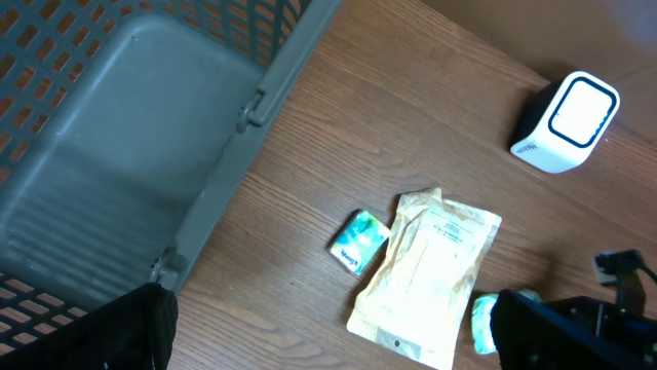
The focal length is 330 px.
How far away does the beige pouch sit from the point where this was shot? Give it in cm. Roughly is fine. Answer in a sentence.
The beige pouch sits about 44cm away.

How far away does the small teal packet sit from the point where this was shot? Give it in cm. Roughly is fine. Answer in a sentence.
The small teal packet sits about 44cm away.

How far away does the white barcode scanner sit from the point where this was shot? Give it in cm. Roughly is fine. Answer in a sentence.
The white barcode scanner sits about 46cm away.

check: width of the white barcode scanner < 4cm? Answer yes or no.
No.

